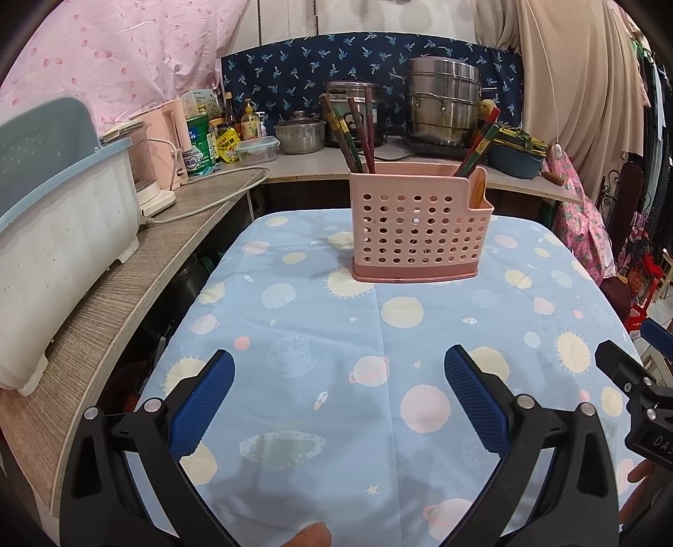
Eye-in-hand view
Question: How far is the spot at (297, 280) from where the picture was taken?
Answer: About 35.7 cm

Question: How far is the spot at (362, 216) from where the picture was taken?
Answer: About 29.6 cm

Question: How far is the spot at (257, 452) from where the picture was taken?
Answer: About 17.6 cm

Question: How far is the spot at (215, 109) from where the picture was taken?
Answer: About 93.6 cm

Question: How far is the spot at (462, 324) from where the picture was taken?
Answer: About 27.3 cm

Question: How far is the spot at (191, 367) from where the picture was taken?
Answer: About 24.4 cm

